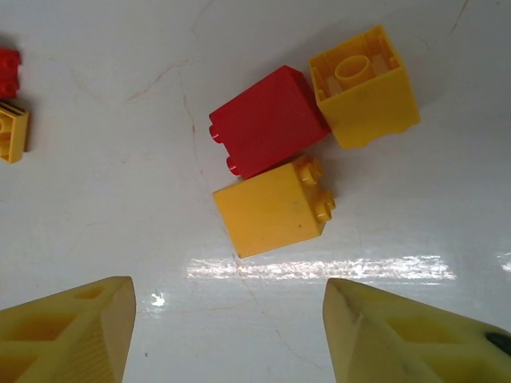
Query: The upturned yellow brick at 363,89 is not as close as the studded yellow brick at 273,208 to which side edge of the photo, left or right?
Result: left
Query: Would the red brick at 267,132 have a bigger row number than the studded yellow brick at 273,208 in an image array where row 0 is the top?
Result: no
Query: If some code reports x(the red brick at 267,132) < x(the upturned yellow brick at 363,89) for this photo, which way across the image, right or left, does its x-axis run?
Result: right
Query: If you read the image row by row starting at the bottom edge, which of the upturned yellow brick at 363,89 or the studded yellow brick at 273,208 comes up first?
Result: the studded yellow brick
